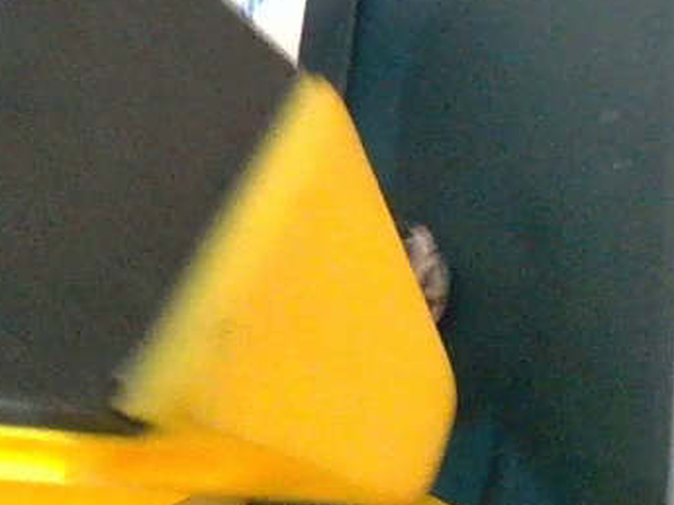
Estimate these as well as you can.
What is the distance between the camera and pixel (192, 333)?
2.1 in
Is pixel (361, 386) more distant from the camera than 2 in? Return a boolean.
true
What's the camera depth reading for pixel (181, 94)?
2.5 in
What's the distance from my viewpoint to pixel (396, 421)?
2.7 in
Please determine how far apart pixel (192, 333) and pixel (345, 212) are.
0.7 in
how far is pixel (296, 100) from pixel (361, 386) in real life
1.0 in
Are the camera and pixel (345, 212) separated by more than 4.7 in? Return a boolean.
false
